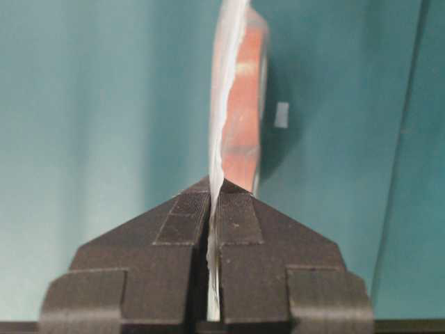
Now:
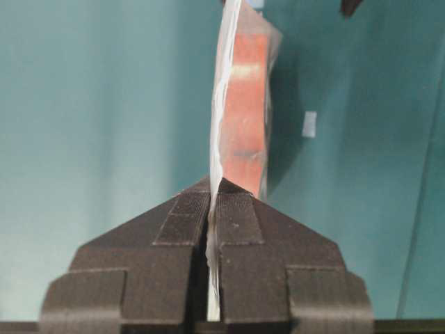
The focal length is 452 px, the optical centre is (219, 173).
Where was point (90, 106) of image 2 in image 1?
[62, 94]
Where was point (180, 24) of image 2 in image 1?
[153, 12]
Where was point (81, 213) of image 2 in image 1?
[53, 201]
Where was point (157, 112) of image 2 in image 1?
[130, 100]
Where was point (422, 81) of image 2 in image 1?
[393, 73]
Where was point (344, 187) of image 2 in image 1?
[316, 179]
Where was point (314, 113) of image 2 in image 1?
[286, 104]
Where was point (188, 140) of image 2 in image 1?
[160, 129]
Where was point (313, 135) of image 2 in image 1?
[285, 126]
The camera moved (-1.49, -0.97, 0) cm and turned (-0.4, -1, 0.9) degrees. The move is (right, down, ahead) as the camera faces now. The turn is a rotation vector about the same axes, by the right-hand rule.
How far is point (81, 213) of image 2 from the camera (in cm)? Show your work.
In image 1: (53, 201)
Lens distortion: small
Corrected for the turn = (53, 201) rotated by (0.4, 1, -0.9) degrees = (62, 200)
Shift in x = 62 − 81 = -19 px
Pixels from centre = 62 − 219 = -157 px
Depth = (focal length × move right − pixels from centre × move ahead) / shift = (452 × (-1.49) − (-157) × 0) / (-19) = (-673.48 − 0) / (-19) = -673.48 / (-19) = 35.4 cm
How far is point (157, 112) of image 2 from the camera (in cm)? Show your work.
In image 1: (130, 100)
Lens distortion: small
Corrected for the turn = (130, 100) rotated by (0.4, 1, -0.9) degrees = (137, 98)
Shift in x = 137 − 157 = -20 px
Pixels from centre = 137 − 219 = -82 px
Depth = (focal length × move right − pixels from centre × move ahead) / shift = (452 × (-1.49) − (-82) × 0) / (-20) = (-673.48 − 0) / (-20) = -673.48 / (-20) = 33.7 cm
